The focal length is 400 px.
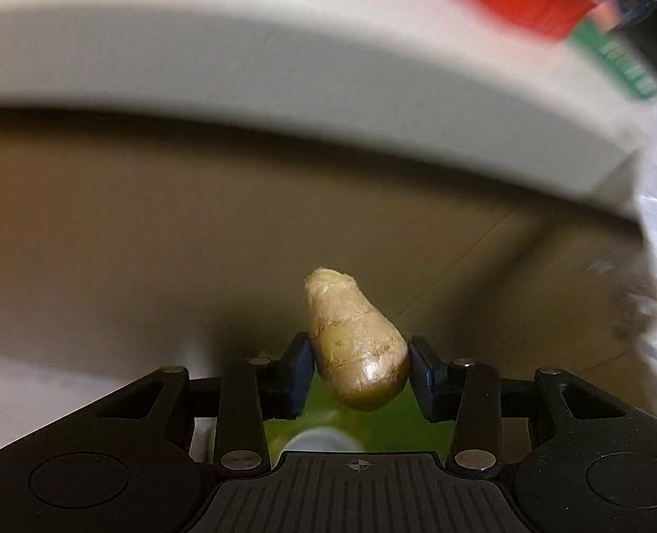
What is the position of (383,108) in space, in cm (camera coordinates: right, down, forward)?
(2.3, -6.7, 15.7)

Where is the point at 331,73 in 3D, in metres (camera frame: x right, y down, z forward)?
(0.000, -0.074, 0.141)

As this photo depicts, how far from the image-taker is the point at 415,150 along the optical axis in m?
0.182

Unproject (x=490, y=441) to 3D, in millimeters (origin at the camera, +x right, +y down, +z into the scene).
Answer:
(30, 34, 66)

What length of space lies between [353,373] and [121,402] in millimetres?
71

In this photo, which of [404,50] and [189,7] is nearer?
[189,7]

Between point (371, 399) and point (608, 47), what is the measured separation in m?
0.351

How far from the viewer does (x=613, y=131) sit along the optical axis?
0.165 metres

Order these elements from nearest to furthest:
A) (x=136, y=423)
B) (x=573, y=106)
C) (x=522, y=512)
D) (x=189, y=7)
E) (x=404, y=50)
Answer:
(x=522, y=512), (x=136, y=423), (x=189, y=7), (x=404, y=50), (x=573, y=106)

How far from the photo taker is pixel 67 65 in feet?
0.403

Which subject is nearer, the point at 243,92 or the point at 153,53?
the point at 153,53

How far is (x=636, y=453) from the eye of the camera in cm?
5.0

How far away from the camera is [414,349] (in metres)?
0.132

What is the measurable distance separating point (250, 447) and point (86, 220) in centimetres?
20.9

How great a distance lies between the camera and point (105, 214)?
0.212 meters

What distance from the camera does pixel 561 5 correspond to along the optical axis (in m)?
0.176

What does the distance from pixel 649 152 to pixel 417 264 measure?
179mm

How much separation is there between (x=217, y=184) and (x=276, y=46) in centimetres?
9.2

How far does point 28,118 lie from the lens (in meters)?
0.147

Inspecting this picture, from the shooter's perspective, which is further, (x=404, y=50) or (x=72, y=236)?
(x=72, y=236)

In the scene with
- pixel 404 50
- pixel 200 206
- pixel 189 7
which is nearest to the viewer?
pixel 189 7

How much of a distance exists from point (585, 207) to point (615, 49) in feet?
0.578

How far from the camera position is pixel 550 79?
0.526 ft
